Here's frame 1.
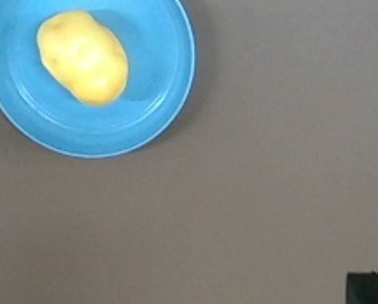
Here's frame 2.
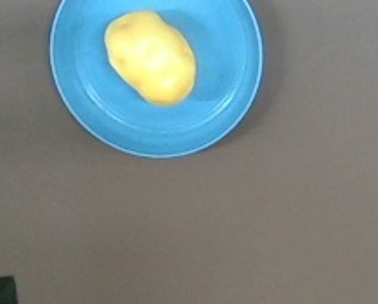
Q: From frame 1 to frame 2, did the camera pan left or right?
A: left
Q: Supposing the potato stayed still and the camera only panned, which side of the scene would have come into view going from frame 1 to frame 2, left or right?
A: left
